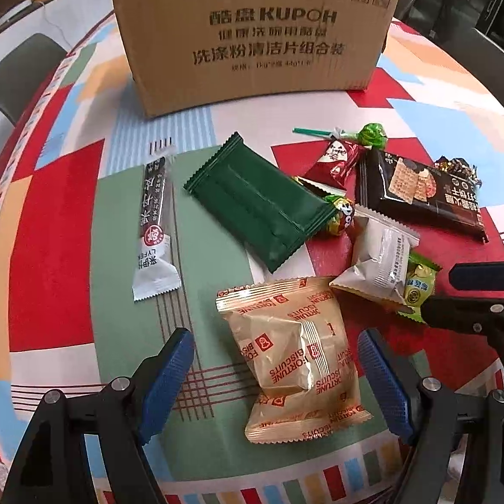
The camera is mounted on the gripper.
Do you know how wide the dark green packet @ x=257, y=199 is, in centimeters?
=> The dark green packet @ x=257, y=199: about 5.0 cm.
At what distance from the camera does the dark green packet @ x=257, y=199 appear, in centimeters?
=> It's 15.6 cm away.
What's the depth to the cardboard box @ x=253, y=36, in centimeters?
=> The depth is 15.1 cm.
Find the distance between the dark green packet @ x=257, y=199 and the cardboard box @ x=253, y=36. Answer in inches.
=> About 5.6 in.
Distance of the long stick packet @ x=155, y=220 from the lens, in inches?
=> The long stick packet @ x=155, y=220 sits about 5.8 in away.
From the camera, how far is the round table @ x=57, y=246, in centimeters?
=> The depth is 15.3 cm.
